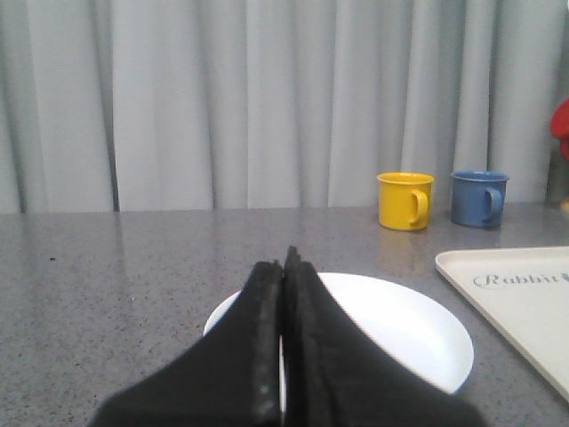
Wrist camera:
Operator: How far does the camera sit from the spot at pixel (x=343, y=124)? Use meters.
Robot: around 0.696 m
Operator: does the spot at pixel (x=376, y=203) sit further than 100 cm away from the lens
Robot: no
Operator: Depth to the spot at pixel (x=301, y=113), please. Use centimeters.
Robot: around 71.0 cm
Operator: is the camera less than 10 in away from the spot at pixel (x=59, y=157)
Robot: no
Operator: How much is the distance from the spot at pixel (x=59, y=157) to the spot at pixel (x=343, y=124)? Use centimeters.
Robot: around 45.2 cm
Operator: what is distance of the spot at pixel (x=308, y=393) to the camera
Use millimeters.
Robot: around 66 mm
